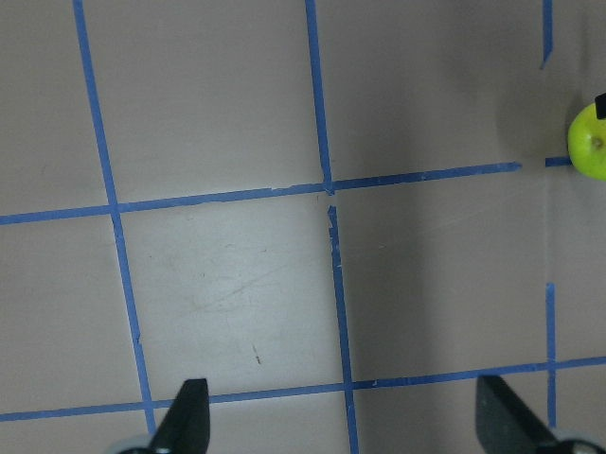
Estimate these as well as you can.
Prompt: What's the range from the camera to the point at <36, 70>?
Options: 45.6 centimetres | 28.0 centimetres
Response: 45.6 centimetres

Prompt: Quick one: depth of the point at <241, 284>?
Options: 457.9 centimetres | 219.6 centimetres | 50.5 centimetres | 105.3 centimetres
Response: 50.5 centimetres

Prompt: Estimate depth: the point at <538, 379>.
Options: 52.8 centimetres | 28.1 centimetres
Response: 52.8 centimetres

Prompt: how far away is the point at <204, 246> from the camera in this shot
Options: 49.6 centimetres | 124.3 centimetres | 78.5 centimetres | 196.6 centimetres
Response: 49.6 centimetres

Prompt: Tell me the distance from the viewpoint to the point at <105, 182>.
Options: 84.1 centimetres | 15.7 centimetres | 27.5 centimetres | 48.1 centimetres
Response: 48.1 centimetres

Prompt: What's the distance from my viewpoint to the point at <271, 360>?
Options: 99.5 centimetres | 52.4 centimetres
Response: 52.4 centimetres

